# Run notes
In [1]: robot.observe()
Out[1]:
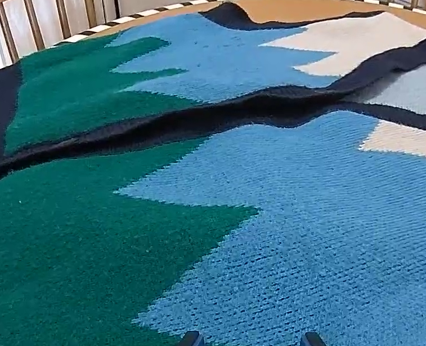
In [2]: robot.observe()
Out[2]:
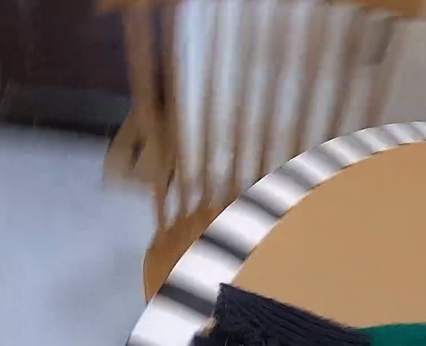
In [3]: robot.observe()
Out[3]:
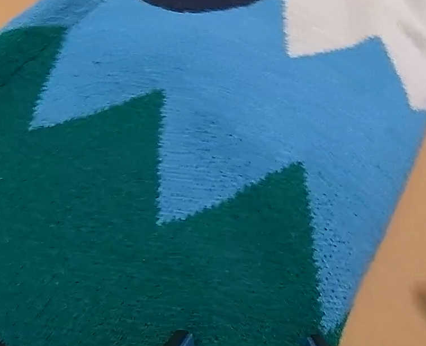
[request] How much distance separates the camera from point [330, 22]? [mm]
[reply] Approximately 292mm.
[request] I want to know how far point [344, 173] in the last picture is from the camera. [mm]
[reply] Point [344, 173] in the last picture sits about 212mm away.
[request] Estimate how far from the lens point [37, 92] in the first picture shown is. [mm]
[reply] Somewhere near 372mm.
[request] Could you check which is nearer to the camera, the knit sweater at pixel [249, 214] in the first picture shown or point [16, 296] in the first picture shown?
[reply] Point [16, 296] in the first picture shown, it seems.
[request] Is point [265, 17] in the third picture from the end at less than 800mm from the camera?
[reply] Yes
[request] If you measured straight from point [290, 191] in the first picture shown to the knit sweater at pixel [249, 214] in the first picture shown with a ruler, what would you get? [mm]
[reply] Around 31mm.
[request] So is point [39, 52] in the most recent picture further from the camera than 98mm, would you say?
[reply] Yes
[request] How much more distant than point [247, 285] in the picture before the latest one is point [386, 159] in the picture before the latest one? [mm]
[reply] 121mm.
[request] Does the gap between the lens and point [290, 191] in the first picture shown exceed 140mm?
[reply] Yes
